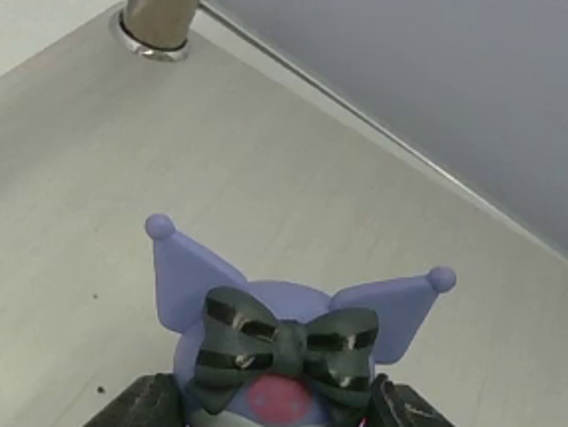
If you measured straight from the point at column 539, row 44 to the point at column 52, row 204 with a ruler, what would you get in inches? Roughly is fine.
13 inches
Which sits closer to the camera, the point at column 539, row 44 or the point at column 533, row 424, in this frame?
the point at column 533, row 424
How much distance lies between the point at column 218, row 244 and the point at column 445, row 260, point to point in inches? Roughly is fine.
3 inches
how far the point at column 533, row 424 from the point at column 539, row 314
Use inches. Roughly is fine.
2 inches
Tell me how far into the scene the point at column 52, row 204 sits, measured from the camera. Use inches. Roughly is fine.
9 inches
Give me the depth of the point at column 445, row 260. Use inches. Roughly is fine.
11 inches
